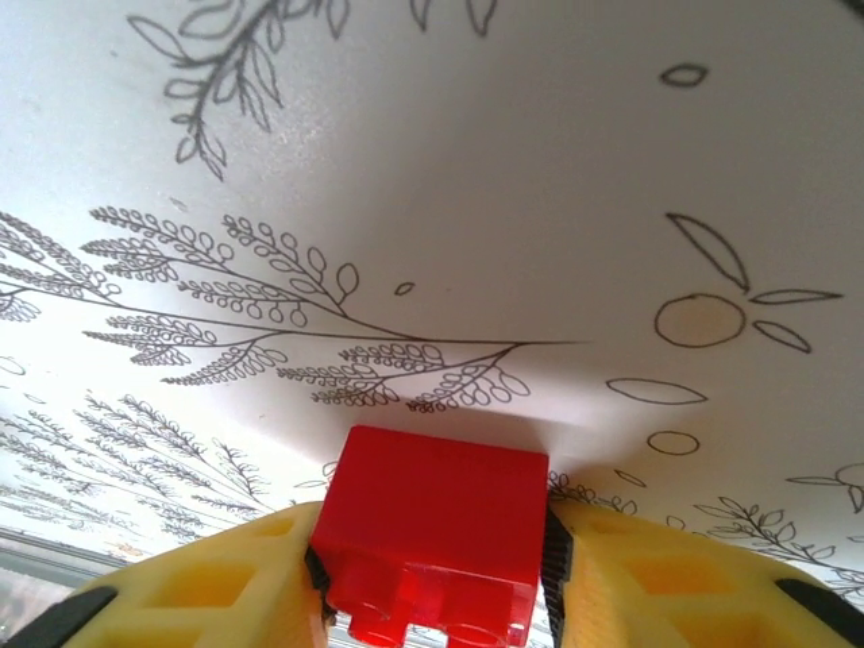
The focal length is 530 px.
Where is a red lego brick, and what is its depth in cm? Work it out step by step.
Position in the image: (427, 536)
Edge pixels: (316, 527), (540, 562)
Apparent size = √((540 - 316)² + (562 - 527)²) = 227 px
True size ≈ 3.2 cm
Depth = focal length × true size / apparent size = 530 × 3.2 / 227 = 7.5 cm
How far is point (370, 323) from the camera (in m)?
0.066
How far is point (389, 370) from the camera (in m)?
0.073
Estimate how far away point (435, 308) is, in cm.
6.2
